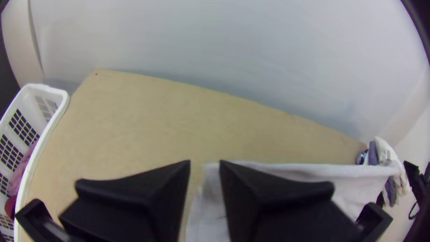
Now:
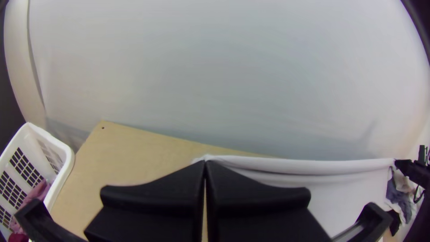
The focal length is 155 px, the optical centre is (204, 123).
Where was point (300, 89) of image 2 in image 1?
[255, 32]
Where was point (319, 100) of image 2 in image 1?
[276, 45]
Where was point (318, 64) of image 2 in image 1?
[271, 12]
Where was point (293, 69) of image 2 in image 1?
[246, 14]
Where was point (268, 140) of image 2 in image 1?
[229, 79]
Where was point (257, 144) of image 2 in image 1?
[218, 82]
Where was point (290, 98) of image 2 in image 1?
[245, 39]
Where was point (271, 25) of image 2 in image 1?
out of view
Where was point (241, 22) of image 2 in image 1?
out of view
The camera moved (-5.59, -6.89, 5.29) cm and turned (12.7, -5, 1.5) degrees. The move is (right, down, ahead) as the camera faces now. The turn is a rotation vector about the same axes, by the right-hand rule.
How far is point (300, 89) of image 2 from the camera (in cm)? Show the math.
Match in image 1: (255, 32)
Lens distortion: too large to triangulate
Depth ≈ 25.4 cm
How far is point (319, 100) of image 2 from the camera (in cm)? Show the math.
Match in image 1: (276, 45)
Lens distortion: too large to triangulate
Depth ≈ 25.9 cm
